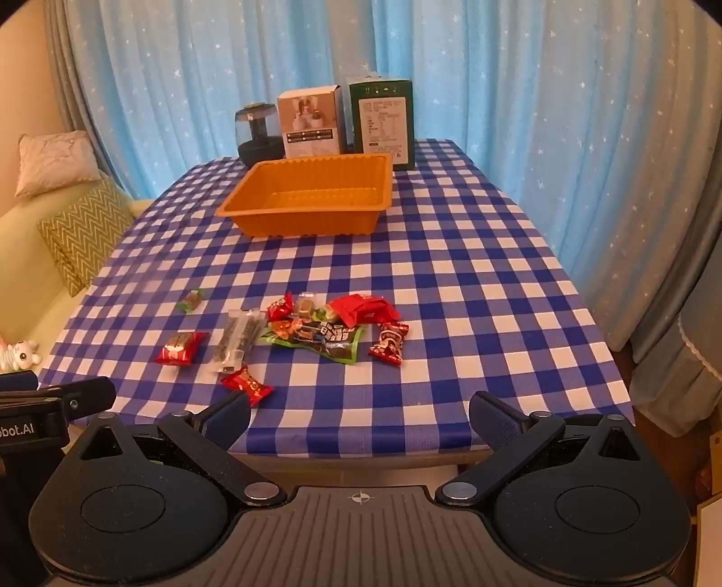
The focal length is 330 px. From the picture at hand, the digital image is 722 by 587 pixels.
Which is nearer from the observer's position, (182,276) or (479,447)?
(479,447)

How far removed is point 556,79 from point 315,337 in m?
0.950

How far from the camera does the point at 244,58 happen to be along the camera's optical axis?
0.826 m

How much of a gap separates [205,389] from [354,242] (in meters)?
0.305

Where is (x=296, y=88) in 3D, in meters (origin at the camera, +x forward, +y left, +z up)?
(0.905, 0.206, 0.726)

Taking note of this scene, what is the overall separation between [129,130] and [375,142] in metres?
1.245

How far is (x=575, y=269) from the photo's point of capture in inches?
43.88

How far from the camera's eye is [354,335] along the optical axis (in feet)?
1.153

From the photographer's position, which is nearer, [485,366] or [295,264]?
[485,366]

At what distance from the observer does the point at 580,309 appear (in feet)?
1.214

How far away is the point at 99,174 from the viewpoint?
1135 millimetres

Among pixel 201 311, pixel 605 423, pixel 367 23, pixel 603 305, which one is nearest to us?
pixel 605 423

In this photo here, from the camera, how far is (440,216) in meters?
0.551

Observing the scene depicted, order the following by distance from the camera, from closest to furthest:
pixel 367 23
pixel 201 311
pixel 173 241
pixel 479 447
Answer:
pixel 479 447, pixel 201 311, pixel 173 241, pixel 367 23

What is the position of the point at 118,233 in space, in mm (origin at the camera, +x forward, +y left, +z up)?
(1150, 1039, 342)

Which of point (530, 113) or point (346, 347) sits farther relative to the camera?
point (530, 113)

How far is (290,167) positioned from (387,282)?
0.351m

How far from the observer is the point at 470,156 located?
0.950 meters

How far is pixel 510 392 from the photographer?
305 millimetres

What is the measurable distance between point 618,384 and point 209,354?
18.64 inches

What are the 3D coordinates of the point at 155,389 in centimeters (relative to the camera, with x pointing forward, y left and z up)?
(33.9, 24.2, -9.0)

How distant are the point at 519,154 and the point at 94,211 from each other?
1624 millimetres

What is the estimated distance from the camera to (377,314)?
0.380 metres
